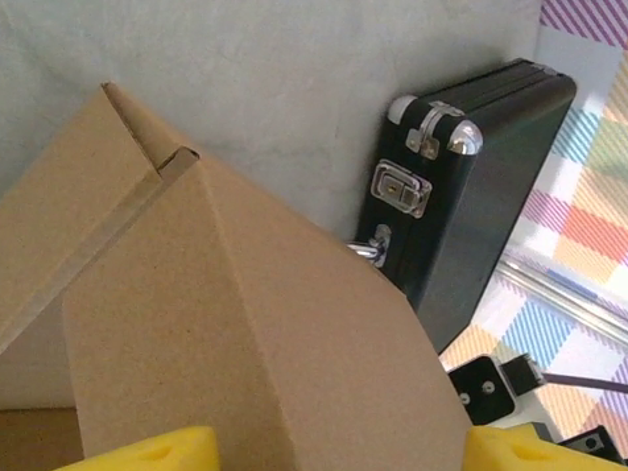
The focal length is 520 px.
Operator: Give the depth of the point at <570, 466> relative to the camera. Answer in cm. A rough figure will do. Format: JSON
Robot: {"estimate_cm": 7}
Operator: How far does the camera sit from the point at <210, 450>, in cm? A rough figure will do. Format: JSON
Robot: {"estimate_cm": 9}
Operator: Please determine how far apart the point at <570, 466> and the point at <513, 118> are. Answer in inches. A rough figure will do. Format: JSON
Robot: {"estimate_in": 12}
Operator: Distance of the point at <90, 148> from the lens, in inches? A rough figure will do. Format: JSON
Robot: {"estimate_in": 5}
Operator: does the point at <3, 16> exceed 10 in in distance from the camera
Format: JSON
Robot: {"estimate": false}
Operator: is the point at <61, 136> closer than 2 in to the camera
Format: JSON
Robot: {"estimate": false}
